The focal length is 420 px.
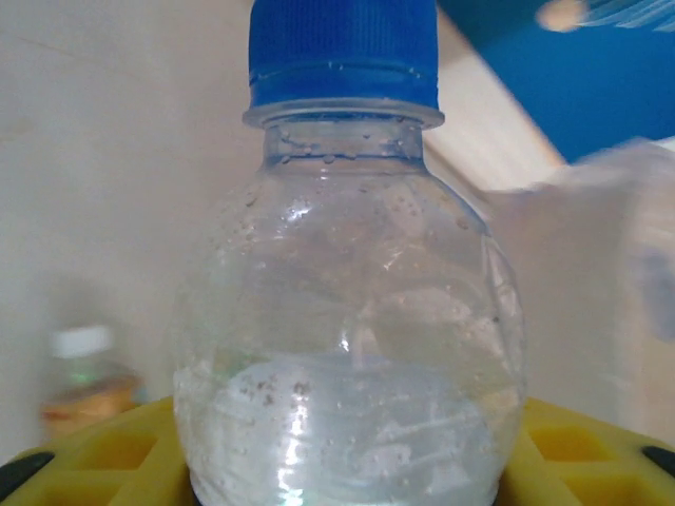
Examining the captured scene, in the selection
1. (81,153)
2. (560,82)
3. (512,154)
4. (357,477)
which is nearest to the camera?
(357,477)

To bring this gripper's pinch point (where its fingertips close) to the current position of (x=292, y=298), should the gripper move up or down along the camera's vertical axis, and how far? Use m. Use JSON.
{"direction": "up", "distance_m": 0.027}

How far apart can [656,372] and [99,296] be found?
0.439 metres

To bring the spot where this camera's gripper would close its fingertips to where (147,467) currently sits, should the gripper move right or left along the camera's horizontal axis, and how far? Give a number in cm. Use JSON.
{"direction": "left", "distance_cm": 3.1}

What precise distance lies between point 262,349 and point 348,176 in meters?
0.035

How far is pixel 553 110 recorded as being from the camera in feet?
1.631

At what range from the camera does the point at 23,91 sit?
11.34 inches

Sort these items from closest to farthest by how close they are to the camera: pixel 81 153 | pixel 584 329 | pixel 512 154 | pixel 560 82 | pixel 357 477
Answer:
pixel 357 477 → pixel 81 153 → pixel 584 329 → pixel 560 82 → pixel 512 154

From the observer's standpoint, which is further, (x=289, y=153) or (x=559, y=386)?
(x=559, y=386)

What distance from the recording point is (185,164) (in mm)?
357

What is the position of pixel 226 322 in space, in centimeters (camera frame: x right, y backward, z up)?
(-1.9, -7.2, -1.2)

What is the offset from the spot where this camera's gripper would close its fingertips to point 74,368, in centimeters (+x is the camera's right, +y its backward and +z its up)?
(-18.6, -19.4, -4.6)

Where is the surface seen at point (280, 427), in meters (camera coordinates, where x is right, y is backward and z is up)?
(-0.009, -0.064, -0.027)

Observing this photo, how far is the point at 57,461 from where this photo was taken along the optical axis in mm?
62

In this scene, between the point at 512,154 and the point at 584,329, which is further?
the point at 512,154

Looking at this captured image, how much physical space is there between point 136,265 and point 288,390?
0.297m

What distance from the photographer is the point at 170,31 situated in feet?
1.191

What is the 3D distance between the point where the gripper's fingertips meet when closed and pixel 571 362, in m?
0.359

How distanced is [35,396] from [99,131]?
19.5 cm

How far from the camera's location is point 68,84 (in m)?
0.306

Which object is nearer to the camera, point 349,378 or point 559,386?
point 349,378

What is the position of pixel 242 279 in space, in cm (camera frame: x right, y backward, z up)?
(-1.7, -7.4, -0.5)

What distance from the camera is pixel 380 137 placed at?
79 mm

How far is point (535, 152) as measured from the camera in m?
0.570

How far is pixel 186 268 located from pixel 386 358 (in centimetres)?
31.1

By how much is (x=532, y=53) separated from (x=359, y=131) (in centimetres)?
45.1

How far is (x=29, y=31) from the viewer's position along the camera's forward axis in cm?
29.5
